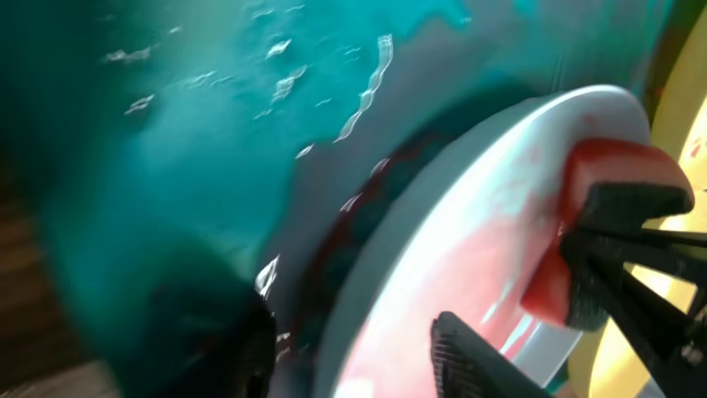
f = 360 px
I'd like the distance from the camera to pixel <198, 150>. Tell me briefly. Maybe 73 mm.
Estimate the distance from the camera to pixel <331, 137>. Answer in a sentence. Pixel <331, 137> sits about 89 mm away.
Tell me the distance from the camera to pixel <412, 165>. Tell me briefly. 107 mm.
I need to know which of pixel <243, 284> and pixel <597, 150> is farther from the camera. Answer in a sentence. Pixel <597, 150>, it's more distant.
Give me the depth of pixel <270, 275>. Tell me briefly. 94 mm from the camera.
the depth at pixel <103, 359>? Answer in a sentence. It's about 79 mm away.
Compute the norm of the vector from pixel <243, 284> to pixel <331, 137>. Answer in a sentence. The distance is about 43 mm.
